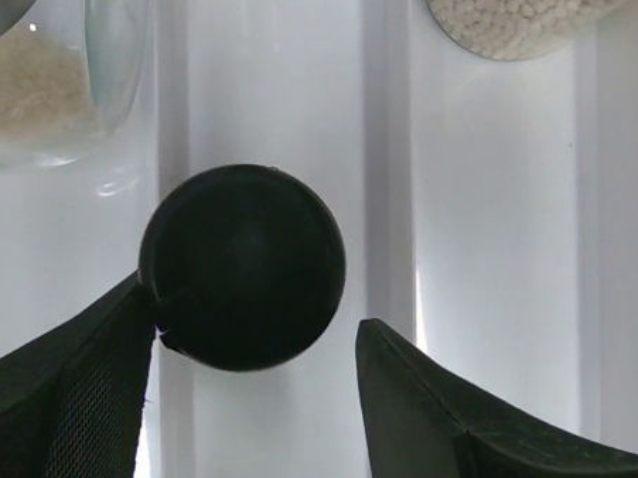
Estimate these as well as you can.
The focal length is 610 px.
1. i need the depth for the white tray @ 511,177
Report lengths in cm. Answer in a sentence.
The white tray @ 511,177 sits about 22.6 cm away.
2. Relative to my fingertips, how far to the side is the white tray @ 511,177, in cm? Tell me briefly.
Estimate: 9.3 cm right.
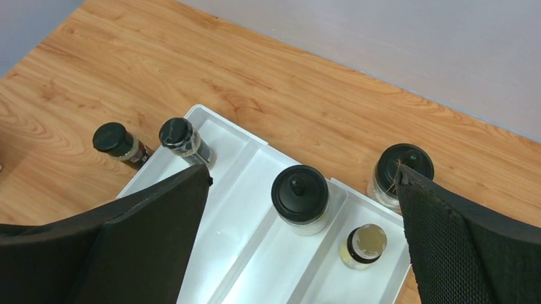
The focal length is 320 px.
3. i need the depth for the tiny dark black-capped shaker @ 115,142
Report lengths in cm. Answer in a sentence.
The tiny dark black-capped shaker @ 115,142 sits about 39.2 cm away.
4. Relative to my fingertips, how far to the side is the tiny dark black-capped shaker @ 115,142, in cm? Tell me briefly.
Estimate: 23.6 cm left.
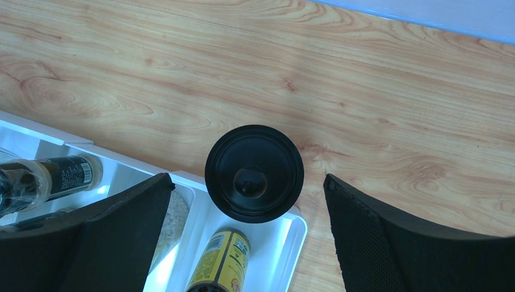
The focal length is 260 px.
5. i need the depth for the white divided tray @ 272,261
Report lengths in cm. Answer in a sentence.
The white divided tray @ 272,261 sits about 26.9 cm away.
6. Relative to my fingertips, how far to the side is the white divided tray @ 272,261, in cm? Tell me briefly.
Estimate: 2.4 cm right.
